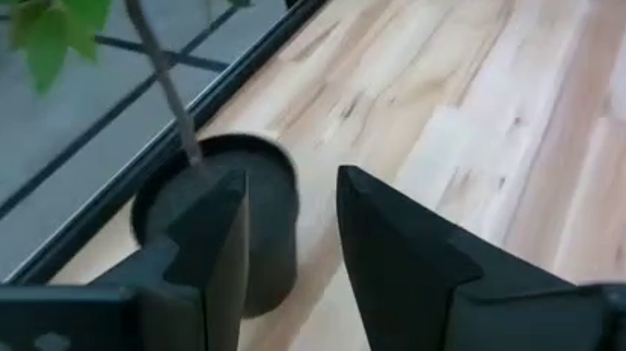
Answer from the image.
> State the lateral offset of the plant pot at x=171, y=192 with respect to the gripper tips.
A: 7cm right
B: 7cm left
B
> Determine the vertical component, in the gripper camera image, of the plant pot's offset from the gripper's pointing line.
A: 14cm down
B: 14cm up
A
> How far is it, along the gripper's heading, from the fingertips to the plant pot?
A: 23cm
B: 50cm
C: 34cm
A
